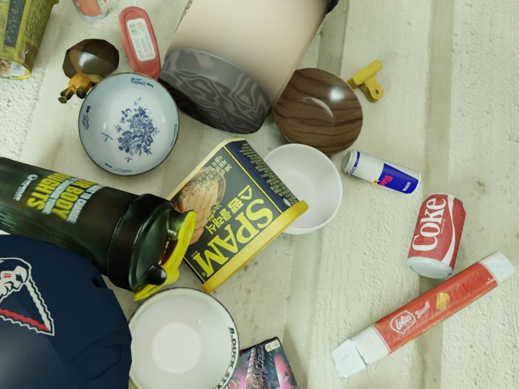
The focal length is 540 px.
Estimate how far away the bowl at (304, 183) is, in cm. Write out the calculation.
Edge pixels: (289, 143), (313, 231)
True size ≈ 10.8 cm
Size in pixels = √((313 − 289)² + (231 − 143)²) = 91 px
Distance from the camera = focal length × true size ÷ size in pixels = 540 × 10.8 ÷ 91 = 64.1 cm
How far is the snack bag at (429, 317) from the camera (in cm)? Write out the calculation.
Edge pixels: (335, 367), (508, 260)
True size ≈ 23.3 cm
Size in pixels = √((508 − 335)² + (367 − 260)²) = 203 px
Distance from the camera = focal length × true size ÷ size in pixels = 540 × 23.3 ÷ 203 = 62.0 cm
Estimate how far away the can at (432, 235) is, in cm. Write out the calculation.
Edge pixels: (446, 193), (427, 277)
True size ≈ 10.6 cm
Size in pixels = √((446 − 427)² + (277 − 193)²) = 86 px
Distance from the camera = focal length × true size ÷ size in pixels = 540 × 10.6 ÷ 86 = 66.6 cm
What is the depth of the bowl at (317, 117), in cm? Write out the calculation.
Edge pixels: (283, 91), (359, 135)
True size ≈ 11.1 cm
Size in pixels = √((359 − 283)² + (135 − 91)²) = 88 px
Distance from the camera = focal length × true size ÷ size in pixels = 540 × 11.1 ÷ 88 = 68.1 cm
